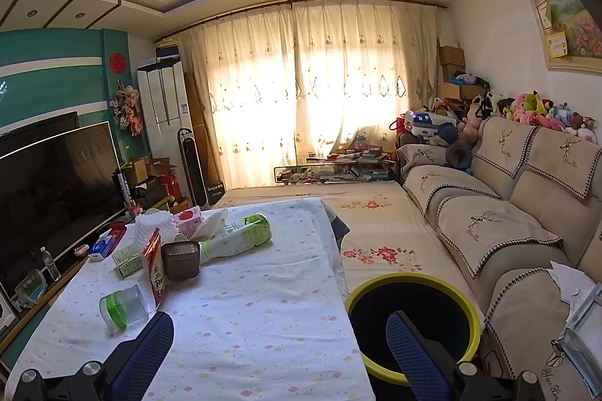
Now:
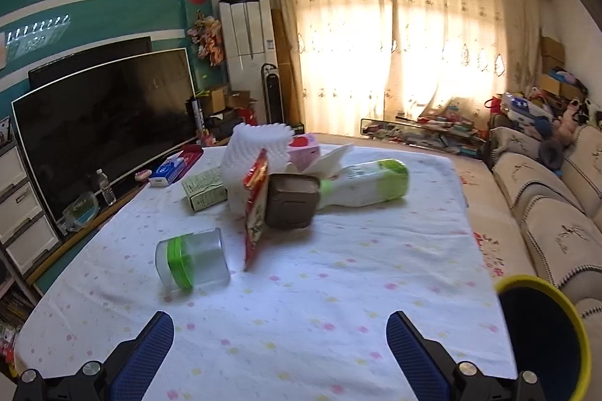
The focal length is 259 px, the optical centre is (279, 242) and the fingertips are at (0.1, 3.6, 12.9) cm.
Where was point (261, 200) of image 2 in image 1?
[157, 263]
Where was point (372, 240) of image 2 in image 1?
[240, 277]
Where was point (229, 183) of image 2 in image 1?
[140, 254]
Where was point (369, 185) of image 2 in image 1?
[237, 238]
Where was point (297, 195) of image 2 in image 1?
[183, 255]
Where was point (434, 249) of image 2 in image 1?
[288, 274]
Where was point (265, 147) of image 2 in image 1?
[157, 227]
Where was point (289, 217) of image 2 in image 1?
[182, 272]
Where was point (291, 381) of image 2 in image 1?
[186, 368]
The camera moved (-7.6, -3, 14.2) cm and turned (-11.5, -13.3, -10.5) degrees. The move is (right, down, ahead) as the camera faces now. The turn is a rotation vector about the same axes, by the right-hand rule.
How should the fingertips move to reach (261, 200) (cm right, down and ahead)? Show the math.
Same point in image 1: (157, 263)
Lens distortion: too large to triangulate
Estimated depth ≈ 25.1 cm
Right of the camera = (x − centre x) × depth ÷ focal length = (261 − 279) × 25.1 ÷ 259 = -1.7 cm
Down from the camera = (y − centre y) × depth ÷ focal length = (200 − 242) × 25.1 ÷ 259 = -4.1 cm
From the fingertips = (right, down, depth) − fingertips = (-1.7, -4.1, 25.1) − (0.1, 3.6, 12.9) = (-1.8, -7.7, 12.2) cm
If I closed now, would that point be between the fingertips? no
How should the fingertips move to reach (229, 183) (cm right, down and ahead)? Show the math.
Same point in image 1: (140, 254)
Lens distortion: too large to triangulate
Estimated depth ≈ 32.1 cm
Right of the camera ≈ -6.5 cm
Down from the camera ≈ -7.7 cm
From the fingertips = (right, down, depth) − fingertips = (-6.5, -7.7, 32.1) − (0.1, 3.6, 12.9) = (-6.6, -11.3, 19.2) cm
If I closed now, would that point be between the fingertips? no
